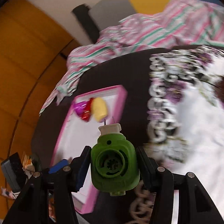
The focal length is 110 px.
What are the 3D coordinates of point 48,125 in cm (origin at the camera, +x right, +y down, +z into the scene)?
(-34.1, 6.7, 48.7)

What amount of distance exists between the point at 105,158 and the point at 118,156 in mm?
13

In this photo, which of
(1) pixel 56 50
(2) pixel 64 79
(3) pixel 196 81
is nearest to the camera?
(3) pixel 196 81

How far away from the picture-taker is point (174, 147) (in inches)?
5.54

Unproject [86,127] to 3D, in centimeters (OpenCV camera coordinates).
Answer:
(-6.8, 4.2, 27.8)

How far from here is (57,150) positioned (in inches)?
11.04

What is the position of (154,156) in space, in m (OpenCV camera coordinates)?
(0.069, 0.071, 0.153)

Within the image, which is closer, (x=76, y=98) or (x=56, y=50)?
(x=76, y=98)

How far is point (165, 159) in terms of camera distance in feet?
0.461

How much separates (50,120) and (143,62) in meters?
0.509

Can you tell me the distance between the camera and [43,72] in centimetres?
79.3

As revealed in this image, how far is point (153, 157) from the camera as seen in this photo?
5.97 inches

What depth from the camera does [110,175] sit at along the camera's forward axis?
0.273ft

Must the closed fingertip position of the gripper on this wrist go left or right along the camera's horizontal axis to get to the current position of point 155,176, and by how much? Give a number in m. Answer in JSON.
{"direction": "right", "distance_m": 0.031}

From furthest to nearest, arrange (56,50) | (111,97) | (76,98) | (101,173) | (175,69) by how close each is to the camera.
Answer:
1. (56,50)
2. (76,98)
3. (111,97)
4. (175,69)
5. (101,173)

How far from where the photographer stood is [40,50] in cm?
73.8

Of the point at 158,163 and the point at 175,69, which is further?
the point at 175,69

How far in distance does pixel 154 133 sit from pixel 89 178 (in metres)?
0.166

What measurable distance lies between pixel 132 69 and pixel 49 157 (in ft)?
1.451

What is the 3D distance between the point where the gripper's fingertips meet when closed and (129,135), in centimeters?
7.6

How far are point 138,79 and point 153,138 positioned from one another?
158 mm

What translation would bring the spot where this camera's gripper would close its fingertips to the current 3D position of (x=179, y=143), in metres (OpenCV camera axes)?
(0.105, 0.001, 0.013)

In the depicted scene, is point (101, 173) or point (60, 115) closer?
point (101, 173)

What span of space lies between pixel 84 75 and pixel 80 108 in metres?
0.261

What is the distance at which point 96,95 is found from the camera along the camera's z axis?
302 millimetres

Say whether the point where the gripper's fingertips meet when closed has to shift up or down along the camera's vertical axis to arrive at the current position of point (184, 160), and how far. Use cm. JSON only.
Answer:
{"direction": "down", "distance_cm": 2.4}

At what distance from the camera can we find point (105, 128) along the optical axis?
12.2 cm
